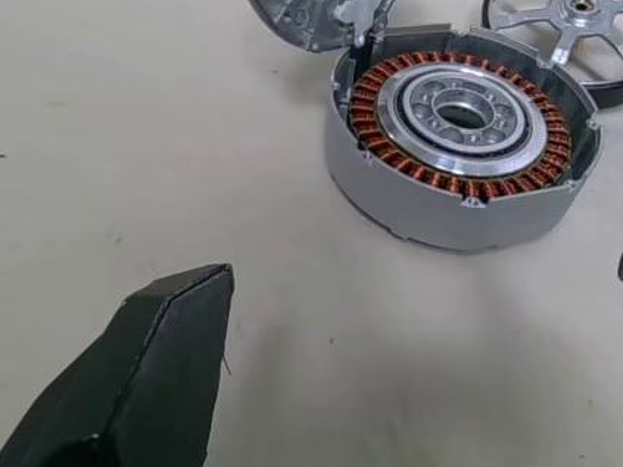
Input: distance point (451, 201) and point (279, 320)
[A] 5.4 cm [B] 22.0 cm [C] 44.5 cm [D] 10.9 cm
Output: [A] 5.4 cm
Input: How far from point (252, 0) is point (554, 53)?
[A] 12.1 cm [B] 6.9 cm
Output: [A] 12.1 cm
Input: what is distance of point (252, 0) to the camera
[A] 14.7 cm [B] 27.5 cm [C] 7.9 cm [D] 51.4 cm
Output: [A] 14.7 cm
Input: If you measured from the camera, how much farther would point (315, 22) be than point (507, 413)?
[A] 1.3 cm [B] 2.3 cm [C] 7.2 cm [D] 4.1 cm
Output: [B] 2.3 cm
